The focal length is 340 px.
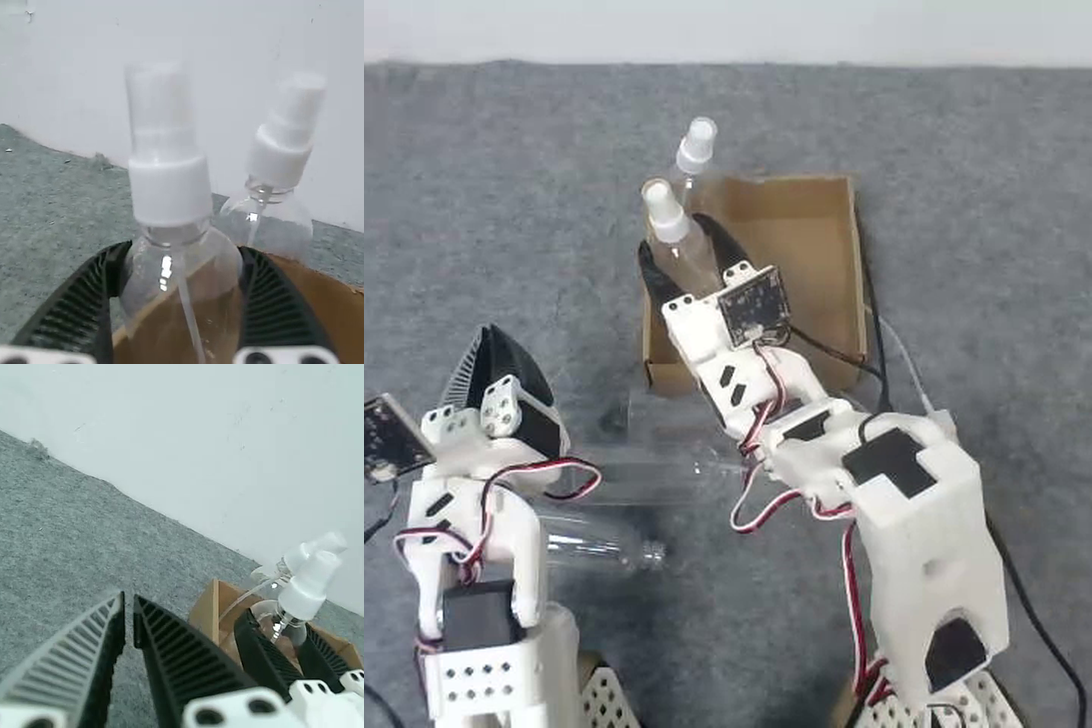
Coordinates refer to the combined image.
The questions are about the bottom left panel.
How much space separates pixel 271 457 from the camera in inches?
15.82

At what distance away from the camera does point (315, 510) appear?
422 mm

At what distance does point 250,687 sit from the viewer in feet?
0.275

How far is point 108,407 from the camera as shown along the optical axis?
1.304 feet

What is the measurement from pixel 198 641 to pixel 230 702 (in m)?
0.029

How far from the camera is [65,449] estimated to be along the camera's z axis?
426mm

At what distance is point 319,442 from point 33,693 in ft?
1.257

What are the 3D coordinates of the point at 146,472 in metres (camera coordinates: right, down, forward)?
(-0.045, -0.093, 0.436)

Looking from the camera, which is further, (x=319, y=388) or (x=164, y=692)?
(x=319, y=388)

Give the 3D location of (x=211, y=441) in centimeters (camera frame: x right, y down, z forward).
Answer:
(3.4, -12.2, 40.6)

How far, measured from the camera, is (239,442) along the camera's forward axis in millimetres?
400

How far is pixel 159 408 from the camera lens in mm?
391

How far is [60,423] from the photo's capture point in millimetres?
409

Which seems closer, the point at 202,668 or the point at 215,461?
the point at 202,668

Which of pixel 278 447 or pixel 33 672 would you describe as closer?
pixel 33 672

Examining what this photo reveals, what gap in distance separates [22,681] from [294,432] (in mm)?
374

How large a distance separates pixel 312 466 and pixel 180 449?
0.494ft
